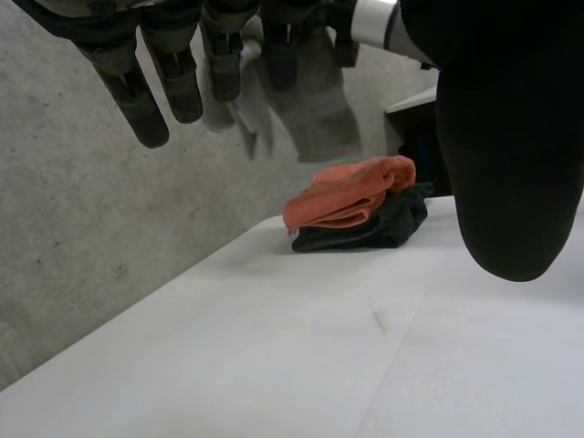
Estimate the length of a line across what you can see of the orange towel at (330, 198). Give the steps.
Real size ≈ 22.4 cm
Edges: (284, 209), (414, 180)
Size in pixels = √((414 − 284)² + (209 − 180)²) = 133 px
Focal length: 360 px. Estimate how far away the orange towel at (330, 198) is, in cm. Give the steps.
Distance from the camera = focal length × real size ÷ size in pixels = 360 × 22.4 ÷ 133 = 60.6 cm
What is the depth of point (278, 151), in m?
1.081
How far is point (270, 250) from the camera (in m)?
0.746
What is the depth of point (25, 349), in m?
0.563
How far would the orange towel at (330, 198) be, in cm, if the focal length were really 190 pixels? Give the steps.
Distance from the camera = focal length × real size ÷ size in pixels = 190 × 22.4 ÷ 133 = 32.0 cm
